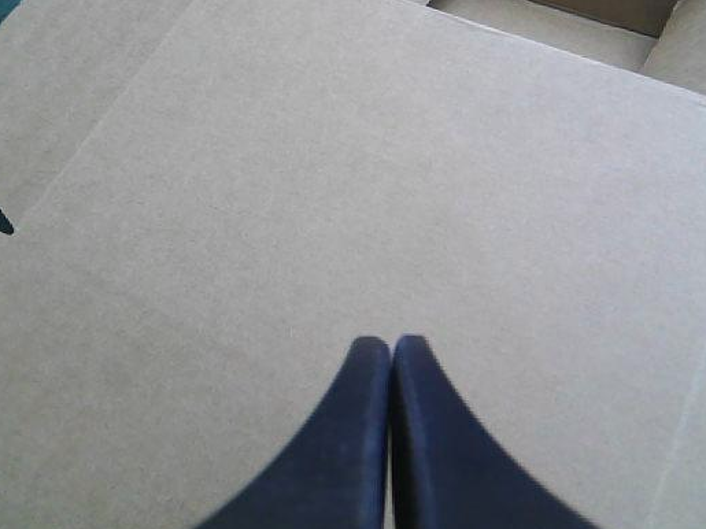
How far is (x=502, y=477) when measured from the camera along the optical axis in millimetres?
78

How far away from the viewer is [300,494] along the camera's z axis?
0.245 feet

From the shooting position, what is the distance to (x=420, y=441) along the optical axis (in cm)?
8.6

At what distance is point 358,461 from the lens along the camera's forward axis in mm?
82

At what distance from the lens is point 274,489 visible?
0.249 ft

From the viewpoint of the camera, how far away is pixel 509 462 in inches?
3.24

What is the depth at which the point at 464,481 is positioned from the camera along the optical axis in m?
0.08

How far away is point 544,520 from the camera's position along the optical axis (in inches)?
2.72
